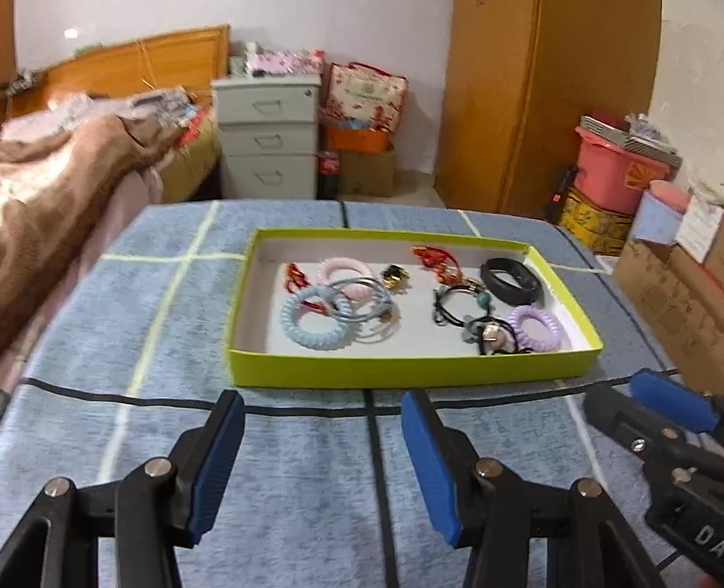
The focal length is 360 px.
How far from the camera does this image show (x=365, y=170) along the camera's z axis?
162.3cm

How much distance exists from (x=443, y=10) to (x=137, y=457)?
196.9 centimetres

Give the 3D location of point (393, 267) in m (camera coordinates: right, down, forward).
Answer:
(0.028, -0.023, 0.314)

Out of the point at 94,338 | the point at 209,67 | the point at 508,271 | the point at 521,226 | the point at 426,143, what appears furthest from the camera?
the point at 426,143

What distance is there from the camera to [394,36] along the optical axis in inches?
55.73

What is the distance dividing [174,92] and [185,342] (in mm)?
1531

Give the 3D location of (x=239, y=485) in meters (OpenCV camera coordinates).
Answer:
(-0.063, 0.103, 0.165)

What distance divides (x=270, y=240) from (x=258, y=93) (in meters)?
1.089

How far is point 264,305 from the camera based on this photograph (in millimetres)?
279

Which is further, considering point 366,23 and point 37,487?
point 366,23

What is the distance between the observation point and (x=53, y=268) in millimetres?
423

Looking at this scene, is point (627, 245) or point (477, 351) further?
point (627, 245)

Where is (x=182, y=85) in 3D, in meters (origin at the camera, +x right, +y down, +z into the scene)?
(-0.815, -1.004, 1.338)

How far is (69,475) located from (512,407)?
289mm

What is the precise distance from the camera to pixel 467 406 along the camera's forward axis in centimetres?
22.6

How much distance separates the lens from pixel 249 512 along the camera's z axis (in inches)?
6.06

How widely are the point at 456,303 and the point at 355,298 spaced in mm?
88

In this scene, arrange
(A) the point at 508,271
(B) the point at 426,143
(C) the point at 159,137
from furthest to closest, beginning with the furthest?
(B) the point at 426,143 → (C) the point at 159,137 → (A) the point at 508,271

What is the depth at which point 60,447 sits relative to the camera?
5.82 inches

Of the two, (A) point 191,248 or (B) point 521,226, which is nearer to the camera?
(A) point 191,248

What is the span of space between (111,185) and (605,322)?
85.0cm

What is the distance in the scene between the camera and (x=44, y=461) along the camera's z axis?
0.136 meters

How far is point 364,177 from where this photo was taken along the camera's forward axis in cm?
164.4
